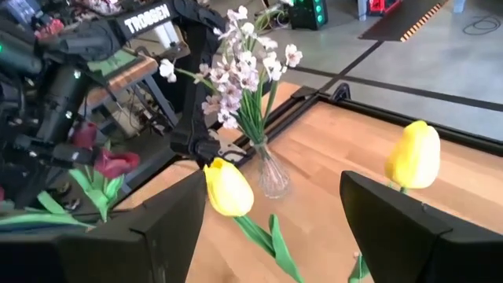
How much do the fingers need to go left or right to get in line with the yellow tulip at pixel (228, 187) in inches?
left 1.1

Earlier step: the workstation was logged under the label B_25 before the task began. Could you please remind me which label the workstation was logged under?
B_25

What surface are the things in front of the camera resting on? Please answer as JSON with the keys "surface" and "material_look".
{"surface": "tabletop", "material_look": "light wood"}

To point directly at the yellow tulip at pixel (228, 187), which way does the arm need to shift in the wrist camera view, upward or downward?
down

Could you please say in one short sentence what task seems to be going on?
A robot seems to be arranging artificial flowers in a vase.

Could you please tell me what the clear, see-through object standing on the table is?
A glass vase

